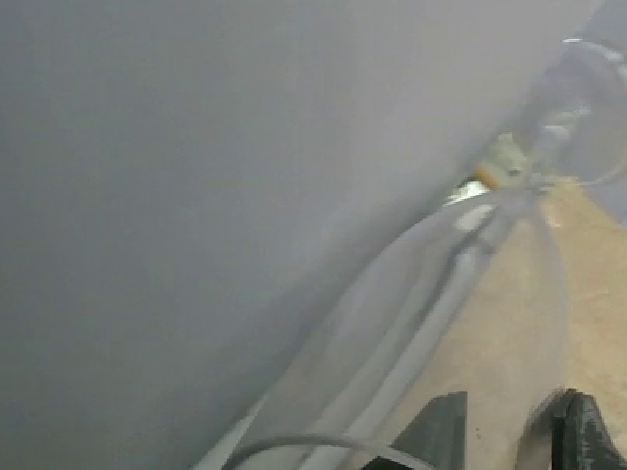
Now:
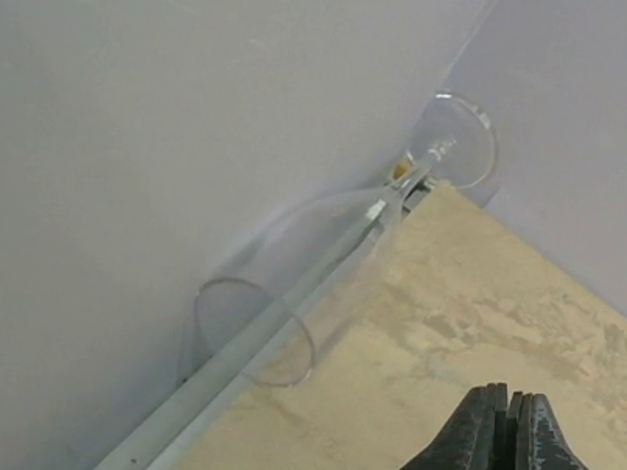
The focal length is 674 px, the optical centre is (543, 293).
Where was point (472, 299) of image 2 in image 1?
[619, 381]
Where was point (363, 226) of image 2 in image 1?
[456, 257]
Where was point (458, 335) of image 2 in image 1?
hidden
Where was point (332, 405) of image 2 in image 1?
out of view
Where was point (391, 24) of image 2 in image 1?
out of view
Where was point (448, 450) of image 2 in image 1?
on the gripper
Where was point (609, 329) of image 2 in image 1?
out of view
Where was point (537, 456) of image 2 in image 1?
on the gripper
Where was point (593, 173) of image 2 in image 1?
out of view
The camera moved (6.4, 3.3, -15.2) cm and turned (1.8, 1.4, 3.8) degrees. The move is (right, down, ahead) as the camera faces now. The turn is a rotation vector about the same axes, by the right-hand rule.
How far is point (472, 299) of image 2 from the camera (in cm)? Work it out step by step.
Same point in image 1: (619, 381)
Lens distortion: small
Corrected for the turn = (619, 381) rotated by (-1.8, -1.4, -3.8) degrees = (609, 398)
Parallax in x = 609 - 472 = 137 px
Pixels from centre = 609 - 543 = 66 px
Depth = (focal length * move right - pixels from centre * move ahead) / parallax = (674 * 6.4 - 66 * (-15.2)) / 137 = (4313.6 - (-1003.2)) / 137 = 5316.8 / 137 = 38.8 cm
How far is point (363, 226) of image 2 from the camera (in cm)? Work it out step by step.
Same point in image 1: (456, 257)
Lens distortion: small
Corrected for the turn = (456, 257) rotated by (-1.8, -1.4, -3.8) degrees = (438, 285)
Parallax in x = 438 - 363 = 75 px
Pixels from centre = 438 - 543 = -105 px
Depth = (focal length * move right - pixels from centre * move ahead) / parallax = (674 * 6.4 - (-105) * (-15.2)) / 75 = (4313.6 - 1596) / 75 = 2717.6 / 75 = 36.2 cm
